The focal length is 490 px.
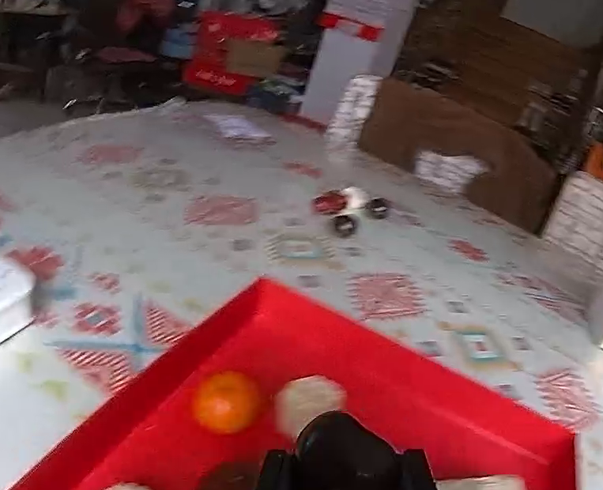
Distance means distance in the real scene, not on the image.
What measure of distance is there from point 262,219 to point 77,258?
0.643ft

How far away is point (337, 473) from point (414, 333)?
0.949 ft

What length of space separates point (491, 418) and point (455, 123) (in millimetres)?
799

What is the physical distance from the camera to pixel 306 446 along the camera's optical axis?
0.357 ft

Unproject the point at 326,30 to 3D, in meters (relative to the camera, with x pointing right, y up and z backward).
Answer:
(0.119, 1.241, -2.602)

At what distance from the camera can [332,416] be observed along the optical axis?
115mm

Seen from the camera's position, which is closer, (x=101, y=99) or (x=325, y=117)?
(x=325, y=117)

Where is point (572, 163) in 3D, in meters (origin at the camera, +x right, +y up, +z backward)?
(1.534, 0.535, -2.480)

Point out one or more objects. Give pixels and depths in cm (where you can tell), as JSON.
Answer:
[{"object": "red tray", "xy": [269, 318], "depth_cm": 32.8}, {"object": "small toy car", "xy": [348, 207]}]

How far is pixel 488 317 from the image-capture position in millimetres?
439

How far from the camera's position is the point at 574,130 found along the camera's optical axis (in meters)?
2.677

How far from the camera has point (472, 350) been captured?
380 mm

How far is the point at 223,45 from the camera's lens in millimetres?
2654

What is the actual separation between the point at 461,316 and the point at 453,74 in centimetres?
374.2

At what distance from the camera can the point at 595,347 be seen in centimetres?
45.6

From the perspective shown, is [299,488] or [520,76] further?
[520,76]

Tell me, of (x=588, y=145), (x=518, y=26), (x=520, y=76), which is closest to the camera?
(x=588, y=145)

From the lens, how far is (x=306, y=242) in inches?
18.51
